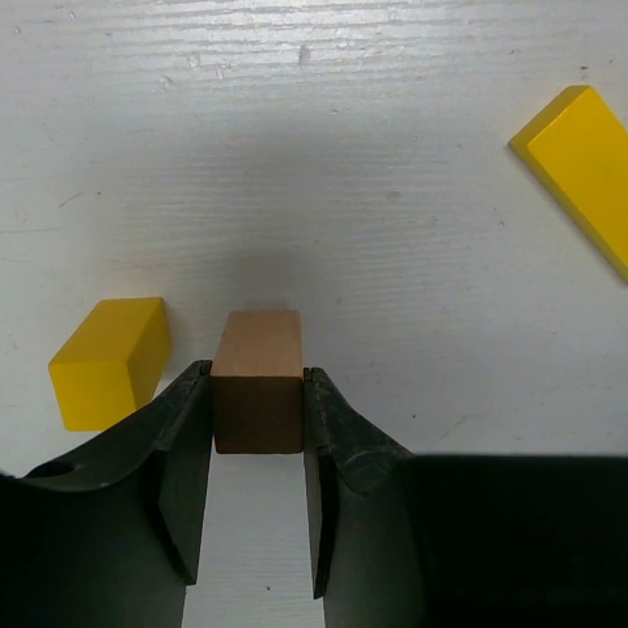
> If you stood in front of the camera facing into its lens, which hand would be on the side of the yellow block located at (577, 147): right or left?
left
> Of the plain wood block located at (257, 365) and the yellow block located at (577, 147), how many sit further right in the photo than the yellow block located at (577, 147): none or one?
none
